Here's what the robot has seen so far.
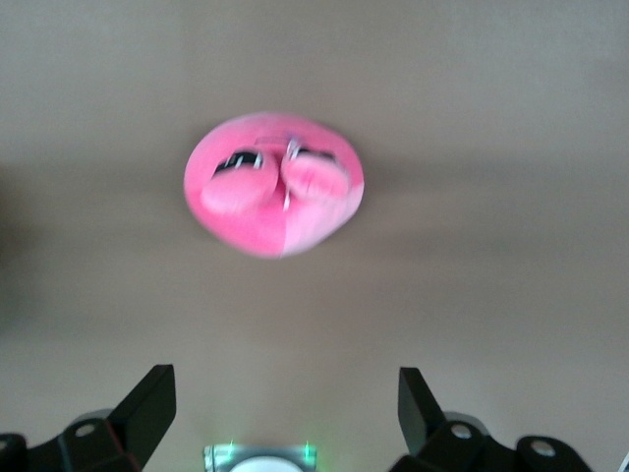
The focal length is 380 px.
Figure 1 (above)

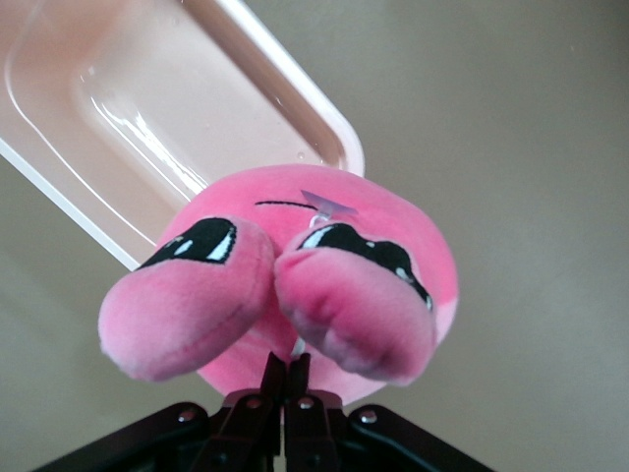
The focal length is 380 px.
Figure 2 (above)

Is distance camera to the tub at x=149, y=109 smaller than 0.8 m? yep
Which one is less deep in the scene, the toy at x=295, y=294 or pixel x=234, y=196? toy at x=295, y=294
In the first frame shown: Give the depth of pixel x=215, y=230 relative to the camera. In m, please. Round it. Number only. 0.36
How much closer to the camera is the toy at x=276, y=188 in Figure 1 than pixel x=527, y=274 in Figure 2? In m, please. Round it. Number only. 0.19
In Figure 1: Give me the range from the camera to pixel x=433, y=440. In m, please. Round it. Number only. 0.10
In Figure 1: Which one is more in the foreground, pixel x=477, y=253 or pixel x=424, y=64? pixel x=424, y=64
